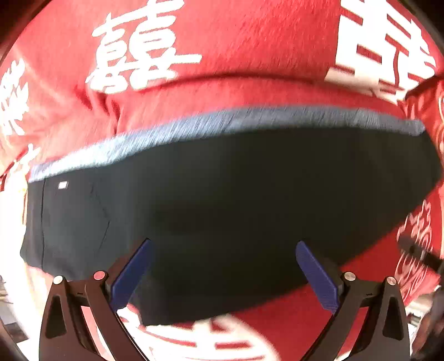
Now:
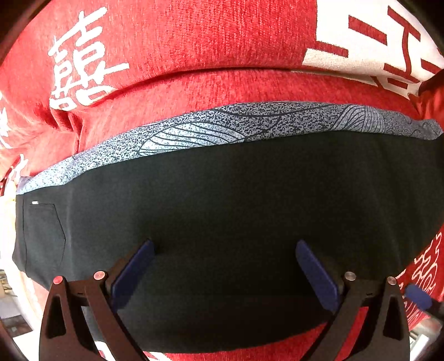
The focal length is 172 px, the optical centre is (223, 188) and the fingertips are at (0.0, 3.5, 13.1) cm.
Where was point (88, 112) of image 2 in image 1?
[130, 98]
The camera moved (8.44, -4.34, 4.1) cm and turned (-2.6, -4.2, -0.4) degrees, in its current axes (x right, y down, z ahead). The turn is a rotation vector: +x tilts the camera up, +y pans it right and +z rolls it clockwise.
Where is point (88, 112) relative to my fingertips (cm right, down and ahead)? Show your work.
In image 1: (130, 98)
Lens distortion: too large to triangulate
Estimated depth: about 16.9 cm
Right of the camera: about -19.3 cm
Down from the camera: about -10.9 cm
From the fingertips = (right, down, depth) - fingertips = (-19.3, -10.9, 16.9) - (0.0, 3.5, 13.1) = (-19.3, -14.4, 3.8) cm
Between the fingers? no
